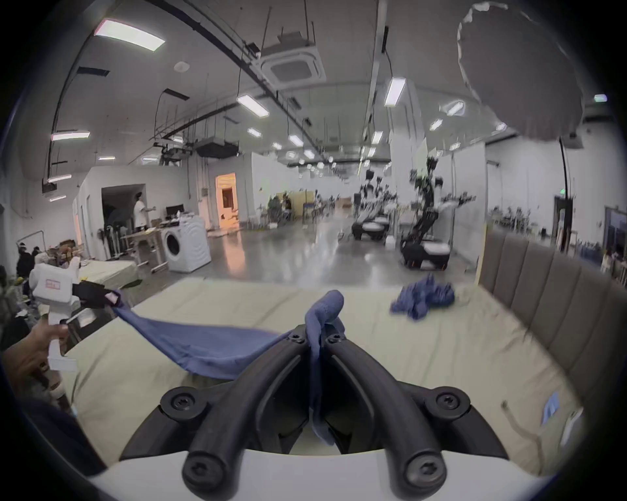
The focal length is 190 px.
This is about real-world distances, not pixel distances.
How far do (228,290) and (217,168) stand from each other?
7.865 metres

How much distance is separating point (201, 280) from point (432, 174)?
2.815 m

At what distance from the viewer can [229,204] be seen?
7.388 metres

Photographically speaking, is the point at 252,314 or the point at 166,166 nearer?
the point at 252,314

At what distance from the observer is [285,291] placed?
3.166 feet

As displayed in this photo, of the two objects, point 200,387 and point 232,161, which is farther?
point 232,161

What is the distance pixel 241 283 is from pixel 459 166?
11.191 ft

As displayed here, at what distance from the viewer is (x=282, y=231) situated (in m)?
5.652

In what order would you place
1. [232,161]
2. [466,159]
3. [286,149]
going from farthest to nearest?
[286,149]
[232,161]
[466,159]

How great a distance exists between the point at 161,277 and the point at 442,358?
3.370 metres

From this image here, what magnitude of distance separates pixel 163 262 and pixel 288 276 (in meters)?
2.604

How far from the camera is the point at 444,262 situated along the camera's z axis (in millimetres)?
2107

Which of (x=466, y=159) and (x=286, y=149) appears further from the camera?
(x=286, y=149)

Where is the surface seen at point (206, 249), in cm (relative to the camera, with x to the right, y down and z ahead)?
(-183.7, -2.7, 285.6)

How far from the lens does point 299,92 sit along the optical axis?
516.7cm

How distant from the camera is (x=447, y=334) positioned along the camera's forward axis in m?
0.516

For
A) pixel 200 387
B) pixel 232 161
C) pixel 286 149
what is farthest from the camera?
pixel 286 149

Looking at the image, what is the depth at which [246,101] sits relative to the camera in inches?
124.36

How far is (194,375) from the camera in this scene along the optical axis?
398 millimetres

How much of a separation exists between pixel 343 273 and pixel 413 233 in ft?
3.738

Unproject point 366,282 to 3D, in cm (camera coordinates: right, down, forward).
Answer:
(60.6, 36.5, 206.1)

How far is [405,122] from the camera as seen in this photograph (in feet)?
15.298

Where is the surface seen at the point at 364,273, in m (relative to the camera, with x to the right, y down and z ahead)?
(0.652, 0.294, 2.315)
